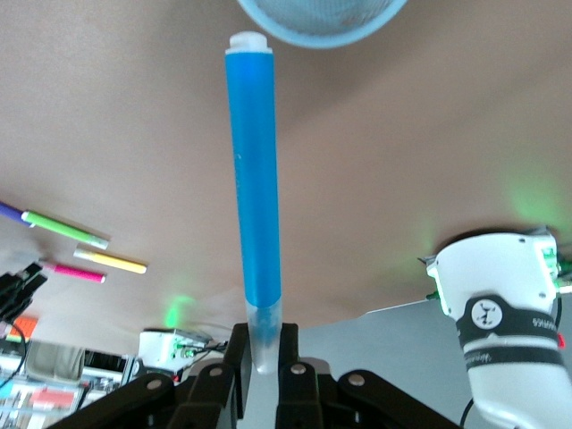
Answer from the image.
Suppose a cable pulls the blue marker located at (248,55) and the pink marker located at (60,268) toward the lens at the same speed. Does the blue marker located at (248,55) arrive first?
yes
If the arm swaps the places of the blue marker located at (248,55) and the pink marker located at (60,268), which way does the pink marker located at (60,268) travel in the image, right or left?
right
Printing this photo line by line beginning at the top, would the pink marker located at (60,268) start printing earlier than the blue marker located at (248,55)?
no
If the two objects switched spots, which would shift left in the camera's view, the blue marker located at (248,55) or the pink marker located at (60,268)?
the blue marker
